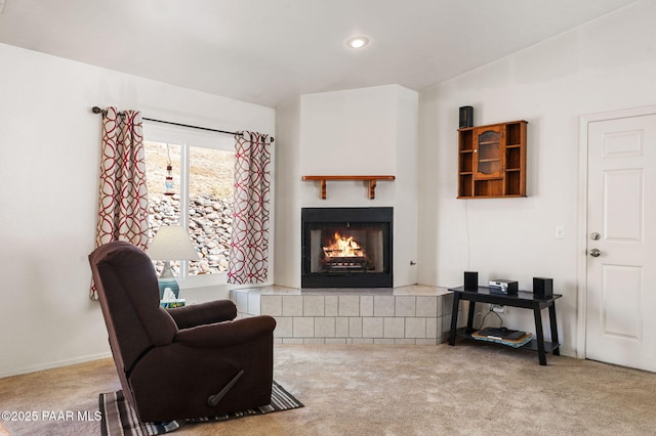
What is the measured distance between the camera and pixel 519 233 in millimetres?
4211

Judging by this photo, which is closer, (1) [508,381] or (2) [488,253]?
(1) [508,381]

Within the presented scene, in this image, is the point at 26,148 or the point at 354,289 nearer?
the point at 26,148

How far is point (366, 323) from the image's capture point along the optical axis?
420 cm

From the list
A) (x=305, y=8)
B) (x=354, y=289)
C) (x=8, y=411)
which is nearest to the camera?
(x=8, y=411)

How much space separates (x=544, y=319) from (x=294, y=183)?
273 cm

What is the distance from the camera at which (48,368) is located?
11.1ft

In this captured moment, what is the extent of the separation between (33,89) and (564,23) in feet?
13.9

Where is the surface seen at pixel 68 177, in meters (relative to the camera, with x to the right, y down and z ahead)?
(-2.03, -0.32, 3.51)

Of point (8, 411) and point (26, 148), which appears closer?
point (8, 411)

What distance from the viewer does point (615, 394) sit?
3.01 metres

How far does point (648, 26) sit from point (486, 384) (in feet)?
9.90

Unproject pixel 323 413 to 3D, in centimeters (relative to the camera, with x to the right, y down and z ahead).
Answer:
(-3, 114, 262)

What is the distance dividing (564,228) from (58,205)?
417cm

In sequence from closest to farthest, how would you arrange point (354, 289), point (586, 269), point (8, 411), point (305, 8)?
point (8, 411) < point (305, 8) < point (586, 269) < point (354, 289)

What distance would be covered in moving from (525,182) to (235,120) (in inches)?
114

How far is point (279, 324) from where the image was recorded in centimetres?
421

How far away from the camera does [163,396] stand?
2395 millimetres

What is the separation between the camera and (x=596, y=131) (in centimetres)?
375

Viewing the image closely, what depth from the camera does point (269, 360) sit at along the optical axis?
2674mm

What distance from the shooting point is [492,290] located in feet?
12.9

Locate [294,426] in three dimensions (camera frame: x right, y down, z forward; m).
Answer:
(-0.18, 1.14, 2.46)

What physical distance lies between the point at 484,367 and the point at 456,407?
89 centimetres
